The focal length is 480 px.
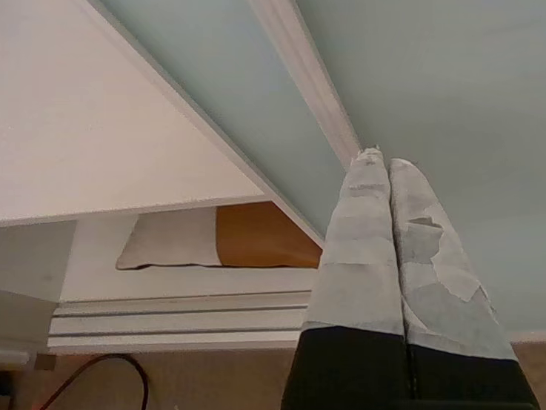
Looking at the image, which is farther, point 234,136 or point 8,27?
point 8,27

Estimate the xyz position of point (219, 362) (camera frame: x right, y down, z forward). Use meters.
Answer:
(-0.108, 0.333, 1.039)

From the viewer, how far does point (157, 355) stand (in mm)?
1097

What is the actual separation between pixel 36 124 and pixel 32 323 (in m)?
0.589

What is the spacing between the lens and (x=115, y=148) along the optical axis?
605mm

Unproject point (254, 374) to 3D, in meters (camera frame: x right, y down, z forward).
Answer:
(-0.034, 0.349, 1.004)

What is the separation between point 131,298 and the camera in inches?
42.53

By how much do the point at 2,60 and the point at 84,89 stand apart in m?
0.177

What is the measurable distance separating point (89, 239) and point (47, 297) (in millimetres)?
151

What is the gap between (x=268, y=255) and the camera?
89.7 centimetres

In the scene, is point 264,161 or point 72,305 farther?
point 72,305

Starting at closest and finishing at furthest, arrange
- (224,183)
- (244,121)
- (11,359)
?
(244,121) < (224,183) < (11,359)

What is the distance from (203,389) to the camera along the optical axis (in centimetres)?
102.9

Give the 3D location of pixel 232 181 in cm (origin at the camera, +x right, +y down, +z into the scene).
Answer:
(-4.2, -2.6, 53.0)

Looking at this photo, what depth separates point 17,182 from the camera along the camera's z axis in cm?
63.9

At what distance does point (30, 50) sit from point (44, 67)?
2.11 inches

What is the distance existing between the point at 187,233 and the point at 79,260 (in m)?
0.356

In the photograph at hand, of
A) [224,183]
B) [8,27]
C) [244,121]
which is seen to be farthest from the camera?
[8,27]

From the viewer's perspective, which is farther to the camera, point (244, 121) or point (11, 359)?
point (11, 359)

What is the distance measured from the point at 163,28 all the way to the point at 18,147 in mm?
531

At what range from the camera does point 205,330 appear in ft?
3.283

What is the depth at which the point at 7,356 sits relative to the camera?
1.094 metres

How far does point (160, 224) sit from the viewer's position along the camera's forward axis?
968mm
